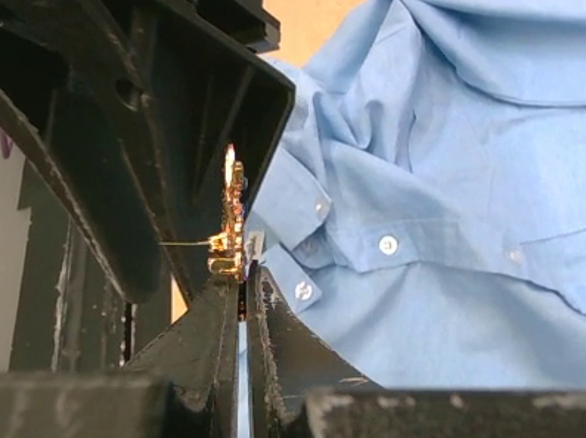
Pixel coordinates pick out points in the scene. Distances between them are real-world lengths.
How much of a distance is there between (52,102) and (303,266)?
241 millimetres

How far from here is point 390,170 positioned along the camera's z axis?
1.210ft

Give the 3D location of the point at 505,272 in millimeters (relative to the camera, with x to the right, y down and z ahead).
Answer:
(115, 29, 326)

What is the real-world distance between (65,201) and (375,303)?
0.234 meters

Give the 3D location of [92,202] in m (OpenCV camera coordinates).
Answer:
(-0.067, -0.005, 0.188)

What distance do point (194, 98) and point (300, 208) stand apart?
216mm

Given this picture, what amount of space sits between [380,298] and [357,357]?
40 millimetres

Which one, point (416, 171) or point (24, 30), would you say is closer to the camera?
point (24, 30)

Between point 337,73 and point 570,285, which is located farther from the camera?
point 337,73

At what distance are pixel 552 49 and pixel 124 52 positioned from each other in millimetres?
363

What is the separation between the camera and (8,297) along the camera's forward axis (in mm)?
501

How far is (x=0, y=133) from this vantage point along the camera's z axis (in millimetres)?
601

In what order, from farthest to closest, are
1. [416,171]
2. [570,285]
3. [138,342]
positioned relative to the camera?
[138,342]
[416,171]
[570,285]

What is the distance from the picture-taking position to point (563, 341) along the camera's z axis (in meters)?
0.323

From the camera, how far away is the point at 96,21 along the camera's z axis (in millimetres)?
128

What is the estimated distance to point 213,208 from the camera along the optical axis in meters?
0.181

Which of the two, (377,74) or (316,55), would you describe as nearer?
(377,74)

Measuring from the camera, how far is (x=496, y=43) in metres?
0.427

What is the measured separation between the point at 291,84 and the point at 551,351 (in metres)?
0.232

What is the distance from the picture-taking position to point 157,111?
0.150m

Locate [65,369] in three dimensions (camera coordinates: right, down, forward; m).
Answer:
(-0.181, 0.120, 0.452)

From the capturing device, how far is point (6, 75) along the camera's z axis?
0.165m

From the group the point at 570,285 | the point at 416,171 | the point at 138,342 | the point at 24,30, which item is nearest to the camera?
the point at 24,30
